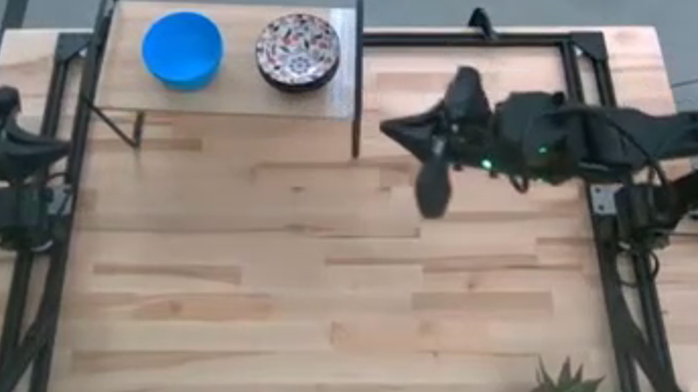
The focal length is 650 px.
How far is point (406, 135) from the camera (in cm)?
74.7
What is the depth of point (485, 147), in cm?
69.7
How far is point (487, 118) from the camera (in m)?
0.705
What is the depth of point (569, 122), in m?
0.611
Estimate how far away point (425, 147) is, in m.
0.717
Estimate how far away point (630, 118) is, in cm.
67.5
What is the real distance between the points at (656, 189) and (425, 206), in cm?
39.3
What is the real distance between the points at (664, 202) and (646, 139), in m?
0.257
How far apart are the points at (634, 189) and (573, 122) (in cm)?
35.8
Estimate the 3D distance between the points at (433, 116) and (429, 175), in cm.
9.2
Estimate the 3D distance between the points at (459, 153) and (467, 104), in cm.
7.3
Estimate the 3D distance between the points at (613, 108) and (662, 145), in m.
0.059
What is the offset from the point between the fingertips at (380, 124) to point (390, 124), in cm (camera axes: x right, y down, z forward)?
1.1, 0.0, -1.3
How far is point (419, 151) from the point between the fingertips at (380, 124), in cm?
5.7
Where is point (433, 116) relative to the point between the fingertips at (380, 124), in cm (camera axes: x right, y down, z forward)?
5.7, -0.9, -3.7
